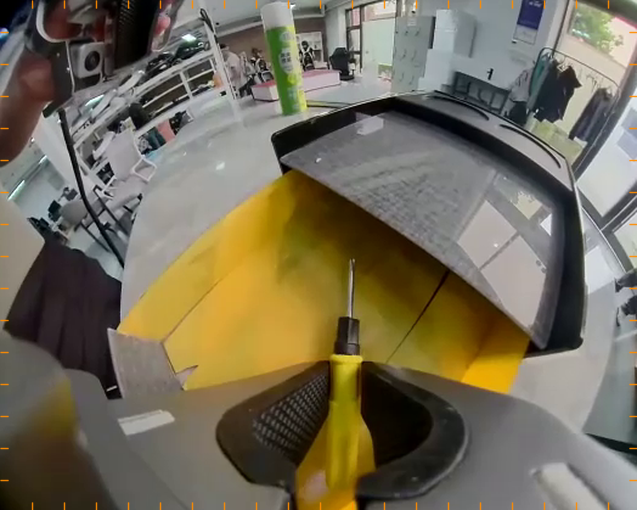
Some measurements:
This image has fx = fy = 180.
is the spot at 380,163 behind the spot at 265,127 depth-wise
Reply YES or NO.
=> NO
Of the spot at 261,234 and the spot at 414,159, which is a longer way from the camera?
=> the spot at 261,234
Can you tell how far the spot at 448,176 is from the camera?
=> approximately 10.2 cm
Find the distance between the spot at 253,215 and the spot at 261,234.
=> approximately 1.9 cm
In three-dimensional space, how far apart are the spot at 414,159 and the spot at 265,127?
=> approximately 34.5 cm
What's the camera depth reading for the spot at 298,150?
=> approximately 14.0 cm
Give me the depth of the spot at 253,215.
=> approximately 14.5 cm
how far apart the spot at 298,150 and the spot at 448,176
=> approximately 11.4 cm
